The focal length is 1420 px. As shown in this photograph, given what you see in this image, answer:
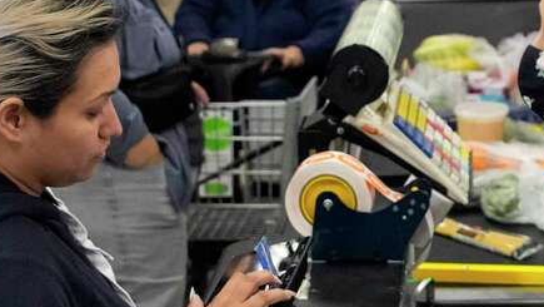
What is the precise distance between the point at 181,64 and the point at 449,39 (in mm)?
1141

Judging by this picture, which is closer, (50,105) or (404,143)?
(50,105)

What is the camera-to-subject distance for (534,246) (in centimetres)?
336

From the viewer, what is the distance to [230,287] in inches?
81.6

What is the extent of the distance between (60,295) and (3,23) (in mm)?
351

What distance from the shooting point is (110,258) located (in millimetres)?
2173

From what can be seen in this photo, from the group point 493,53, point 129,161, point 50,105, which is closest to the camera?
point 50,105

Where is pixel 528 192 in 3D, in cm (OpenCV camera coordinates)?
(66, 10, 362)

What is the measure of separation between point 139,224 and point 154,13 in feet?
2.11

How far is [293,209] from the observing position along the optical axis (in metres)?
2.59

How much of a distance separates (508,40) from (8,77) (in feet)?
11.6

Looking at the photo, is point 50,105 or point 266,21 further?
point 266,21

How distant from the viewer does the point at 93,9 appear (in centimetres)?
186

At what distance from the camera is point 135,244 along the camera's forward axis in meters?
4.32

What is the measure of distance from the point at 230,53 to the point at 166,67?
0.70 meters

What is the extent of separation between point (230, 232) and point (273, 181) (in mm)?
240

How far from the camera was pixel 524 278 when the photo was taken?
318 centimetres

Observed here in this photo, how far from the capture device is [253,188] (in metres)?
5.09

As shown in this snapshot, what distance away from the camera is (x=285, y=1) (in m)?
5.38

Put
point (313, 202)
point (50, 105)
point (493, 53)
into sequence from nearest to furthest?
point (50, 105) < point (313, 202) < point (493, 53)

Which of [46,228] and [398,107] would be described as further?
[398,107]

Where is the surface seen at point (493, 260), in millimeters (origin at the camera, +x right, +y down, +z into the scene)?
(514, 247, 3285)

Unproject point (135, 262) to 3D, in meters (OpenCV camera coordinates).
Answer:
(-0.42, 0.33, 4.35)
